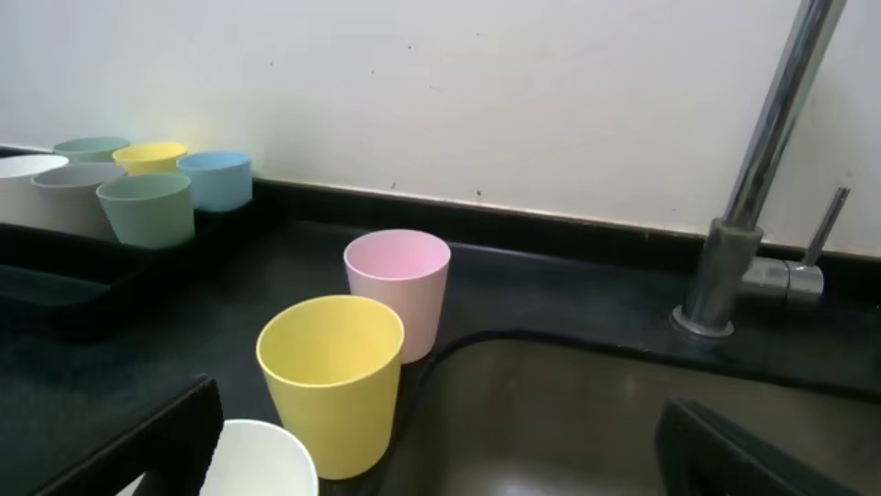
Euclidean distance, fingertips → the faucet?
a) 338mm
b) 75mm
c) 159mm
a
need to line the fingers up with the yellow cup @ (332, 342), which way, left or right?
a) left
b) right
a
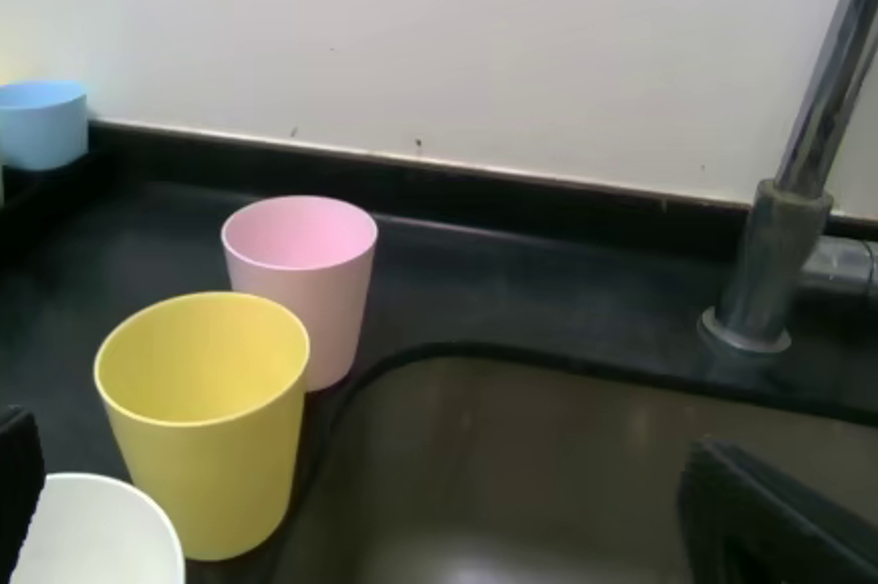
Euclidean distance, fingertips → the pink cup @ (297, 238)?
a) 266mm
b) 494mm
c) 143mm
a
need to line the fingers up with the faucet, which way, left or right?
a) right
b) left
a
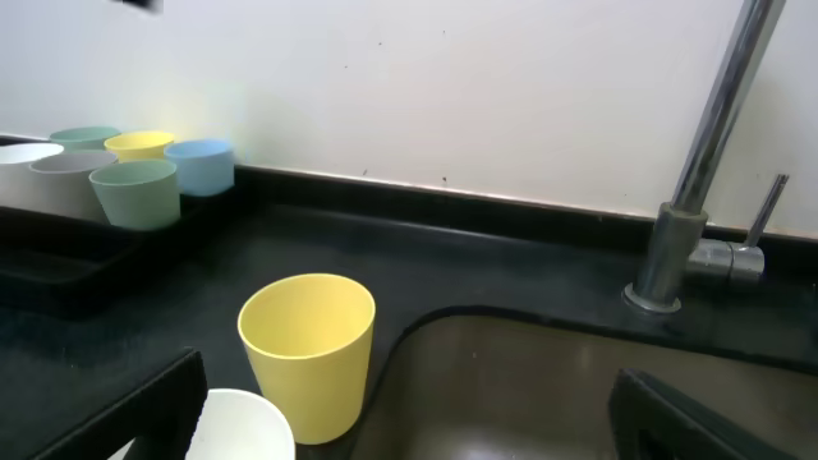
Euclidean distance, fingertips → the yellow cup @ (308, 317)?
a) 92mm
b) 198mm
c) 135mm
b
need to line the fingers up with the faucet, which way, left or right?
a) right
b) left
a
